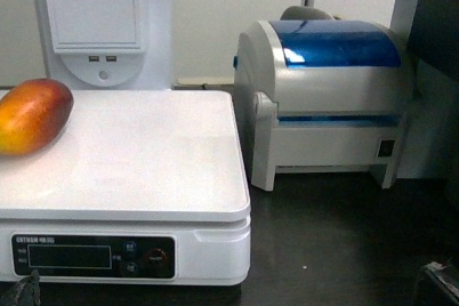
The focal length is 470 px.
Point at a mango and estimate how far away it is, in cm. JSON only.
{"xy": [25, 118], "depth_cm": 41.6}
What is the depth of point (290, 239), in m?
0.472
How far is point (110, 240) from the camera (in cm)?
36.7
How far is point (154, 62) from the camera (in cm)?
65.4
